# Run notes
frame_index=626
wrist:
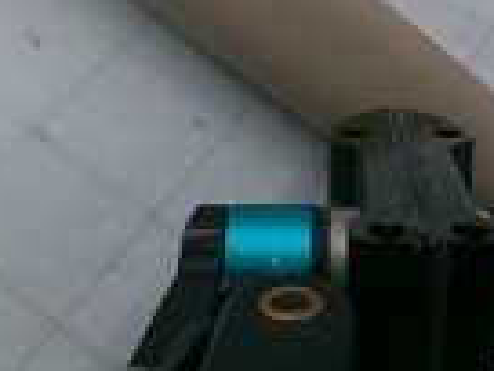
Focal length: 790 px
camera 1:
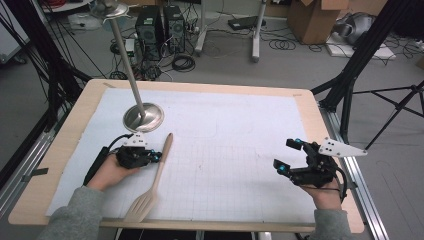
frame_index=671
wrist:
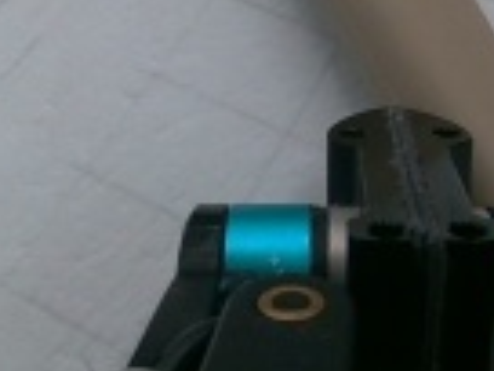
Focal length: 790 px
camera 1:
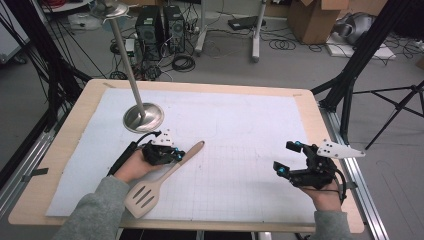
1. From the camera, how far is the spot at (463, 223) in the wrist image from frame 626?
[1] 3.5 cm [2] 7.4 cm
[2]
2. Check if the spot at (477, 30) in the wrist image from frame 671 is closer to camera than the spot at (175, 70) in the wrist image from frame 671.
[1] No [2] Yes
[2]
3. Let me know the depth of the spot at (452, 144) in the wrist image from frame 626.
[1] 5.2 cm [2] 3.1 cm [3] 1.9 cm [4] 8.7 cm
[4]
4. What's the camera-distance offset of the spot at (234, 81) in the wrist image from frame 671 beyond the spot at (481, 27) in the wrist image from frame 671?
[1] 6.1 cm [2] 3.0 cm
[2]
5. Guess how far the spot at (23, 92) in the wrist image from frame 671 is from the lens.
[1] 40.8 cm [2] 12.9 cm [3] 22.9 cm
[2]
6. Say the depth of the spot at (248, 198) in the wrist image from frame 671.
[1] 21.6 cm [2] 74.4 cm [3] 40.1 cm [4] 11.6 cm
[4]
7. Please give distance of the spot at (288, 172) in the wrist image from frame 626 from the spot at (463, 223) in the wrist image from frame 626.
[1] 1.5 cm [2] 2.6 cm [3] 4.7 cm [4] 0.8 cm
[3]
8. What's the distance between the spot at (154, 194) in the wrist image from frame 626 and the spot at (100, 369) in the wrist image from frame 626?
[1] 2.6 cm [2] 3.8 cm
[1]
